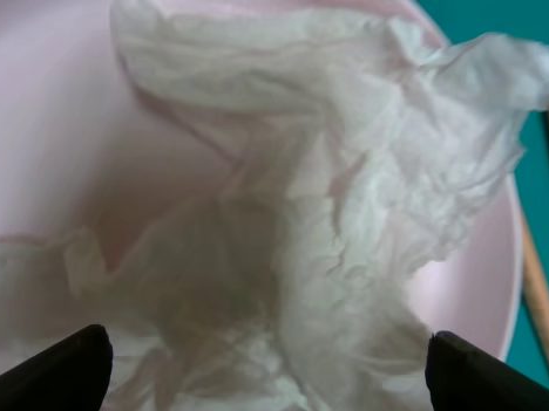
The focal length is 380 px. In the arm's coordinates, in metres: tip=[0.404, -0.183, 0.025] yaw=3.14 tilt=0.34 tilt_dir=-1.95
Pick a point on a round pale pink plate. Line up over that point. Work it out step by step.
Round pale pink plate: at (18, 109)
Going straight down, the gripper lands at: (259, 316)
Gap right in the picture ≈ -0.063 m
Gap up in the picture ≈ 0.059 m
Picture right, in the arm's axes = (cos(yaw), sin(yaw)) = (cos(3.14), sin(3.14)) = (-1.000, 0.002)
Picture up, in the arm's axes = (-sin(yaw), cos(yaw)) = (-0.002, -1.000)
Move = gap right · picture right + gap up · picture up = -0.063 · (-1.000, 0.002) + 0.059 · (-0.002, -1.000) = (0.063, -0.059) m
Target = tip + move = (0.404, -0.183) + (0.063, -0.059) = (0.467, -0.242) m
Distance to move = √(0.063² + (-0.059)²) = 0.086 m
Lined up already (within 0.02 m)? 0.086 ≥ 0.02, so no
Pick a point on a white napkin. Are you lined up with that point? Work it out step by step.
White napkin: at (361, 121)
Going straight down, the gripper lands at: (259, 316)
Gap right in the picture ≈ 0.028 m
Gap up in the picture ≈ 0.057 m
Picture right, in the arm's axes = (cos(yaw), sin(yaw)) = (cos(3.14), sin(3.14)) = (-1.000, 0.002)
Picture up, in the arm's axes = (-sin(yaw), cos(yaw)) = (-0.002, -1.000)
Move = gap right · picture right + gap up · picture up = 0.028 · (-1.000, 0.002) + 0.057 · (-0.002, -1.000) = (-0.028, -0.057) m
Target = tip + move = (0.404, -0.183) + (-0.028, -0.057) = (0.376, -0.240) m
Distance to move = √((-0.028)² + (-0.057)²) = 0.064 m
Lined up (within 0.02 m)? 0.064 ≥ 0.02, so no
